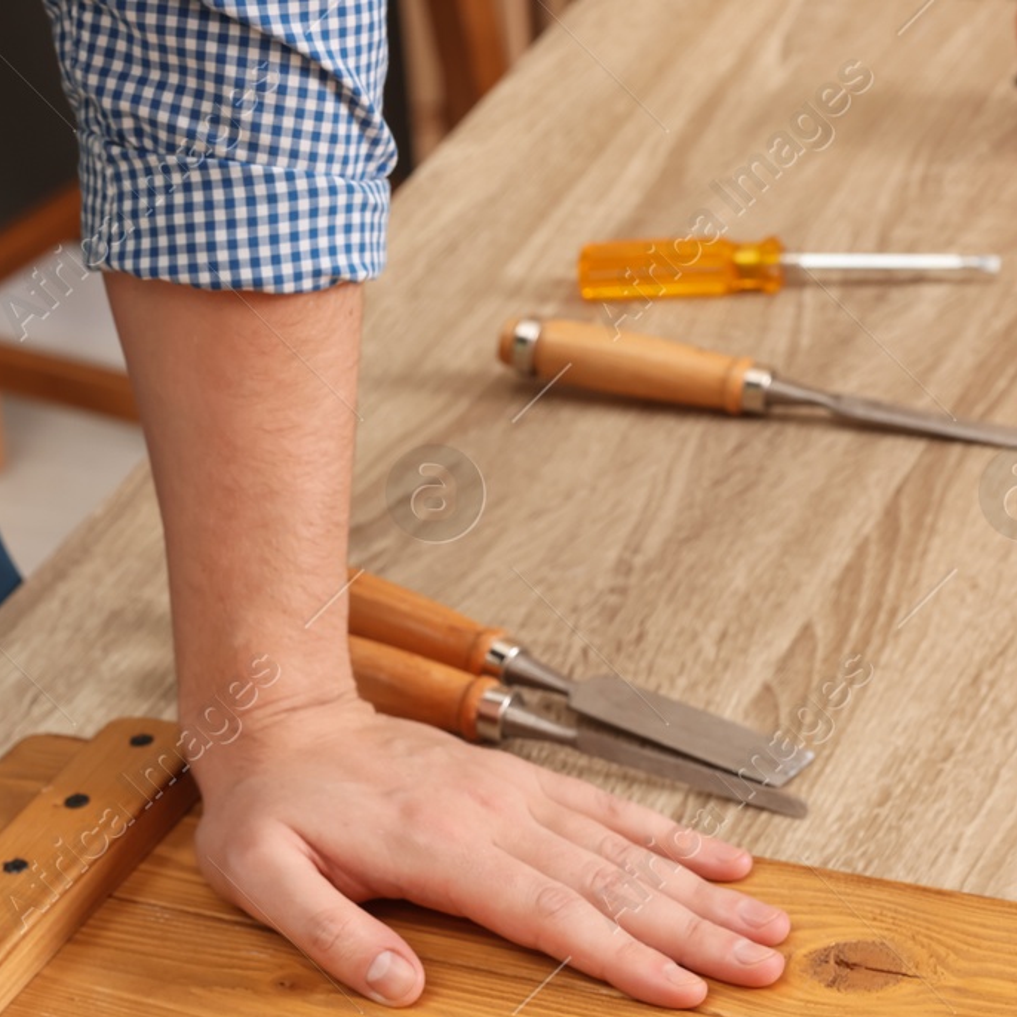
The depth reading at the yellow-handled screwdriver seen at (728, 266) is 1.4 m.
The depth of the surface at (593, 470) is 1.3 m.
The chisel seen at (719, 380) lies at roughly 1.3 m from the camera.
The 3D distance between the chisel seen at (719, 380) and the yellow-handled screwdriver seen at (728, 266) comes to 0.1 m.
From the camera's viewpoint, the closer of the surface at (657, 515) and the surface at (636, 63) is the surface at (657, 515).
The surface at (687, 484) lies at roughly 1.3 m from the camera.
